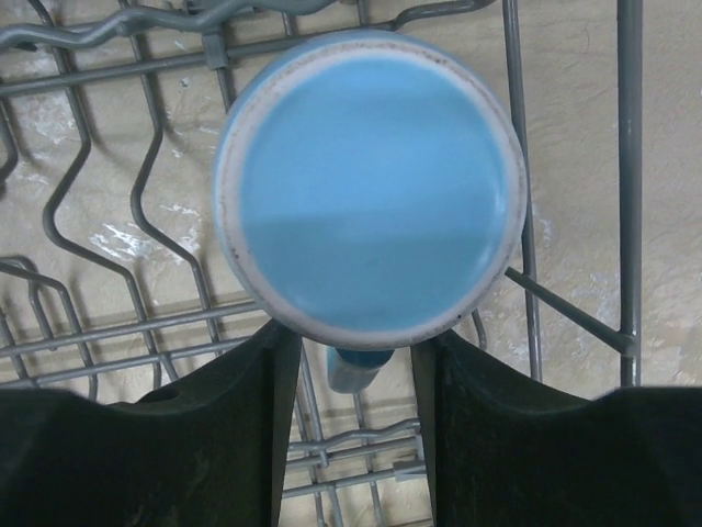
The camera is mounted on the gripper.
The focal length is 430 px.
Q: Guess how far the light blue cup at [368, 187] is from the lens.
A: It's roughly 80 mm from the lens.
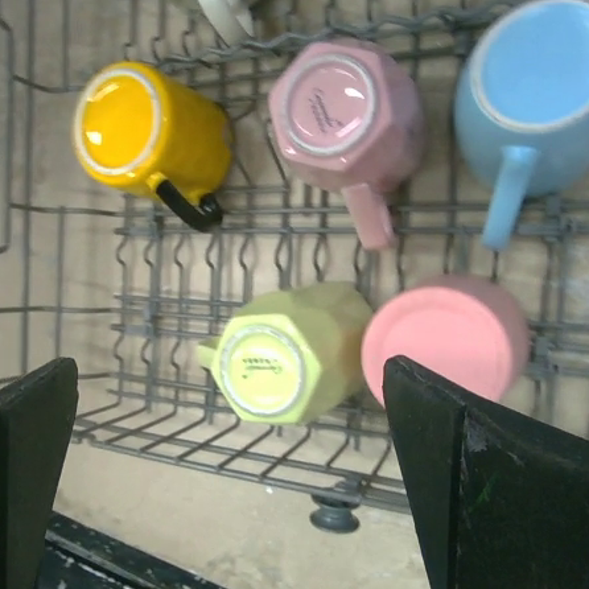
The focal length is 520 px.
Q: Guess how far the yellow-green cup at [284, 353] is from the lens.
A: It's roughly 266 mm from the lens.
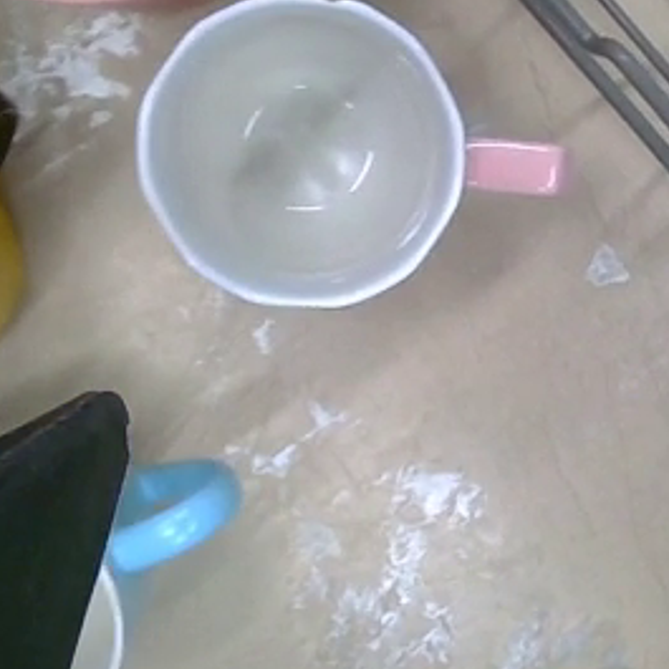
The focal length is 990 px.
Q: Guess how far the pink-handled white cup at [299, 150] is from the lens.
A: It's roughly 357 mm from the lens.
